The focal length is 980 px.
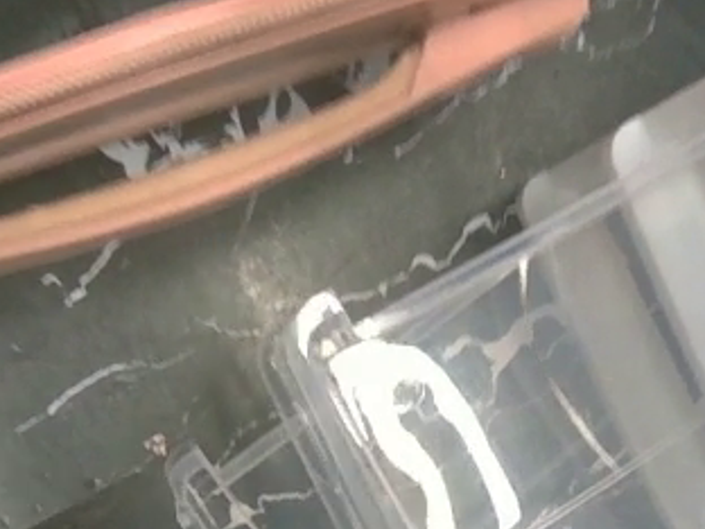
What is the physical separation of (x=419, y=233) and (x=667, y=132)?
0.306ft

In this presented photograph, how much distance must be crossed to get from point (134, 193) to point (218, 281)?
8.4 centimetres

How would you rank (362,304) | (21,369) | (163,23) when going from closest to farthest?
(163,23) < (21,369) < (362,304)

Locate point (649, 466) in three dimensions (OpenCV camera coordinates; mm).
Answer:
(102, 69, 323)

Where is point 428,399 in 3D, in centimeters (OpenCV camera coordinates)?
(2.5, 4.3, 31.2)

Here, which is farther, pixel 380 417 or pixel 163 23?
pixel 380 417

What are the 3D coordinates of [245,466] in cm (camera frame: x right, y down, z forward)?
(-3.2, 6.2, 29.8)

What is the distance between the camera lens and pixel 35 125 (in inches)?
7.53

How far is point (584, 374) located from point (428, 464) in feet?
0.203

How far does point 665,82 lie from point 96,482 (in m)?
0.231

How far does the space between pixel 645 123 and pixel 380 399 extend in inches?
4.60

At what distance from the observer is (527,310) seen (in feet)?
1.058

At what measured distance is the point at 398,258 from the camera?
31.7 cm

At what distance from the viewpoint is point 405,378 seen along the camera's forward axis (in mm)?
311

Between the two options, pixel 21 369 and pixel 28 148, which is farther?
pixel 21 369

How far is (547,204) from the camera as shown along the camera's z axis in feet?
1.072

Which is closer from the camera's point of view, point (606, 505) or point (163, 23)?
point (163, 23)

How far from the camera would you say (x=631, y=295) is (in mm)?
330

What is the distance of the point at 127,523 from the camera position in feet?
0.425

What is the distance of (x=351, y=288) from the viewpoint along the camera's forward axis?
313mm

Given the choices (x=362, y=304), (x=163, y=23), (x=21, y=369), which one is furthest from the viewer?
(x=362, y=304)

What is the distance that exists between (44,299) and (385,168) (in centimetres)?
11.1

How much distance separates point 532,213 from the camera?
32.6 centimetres
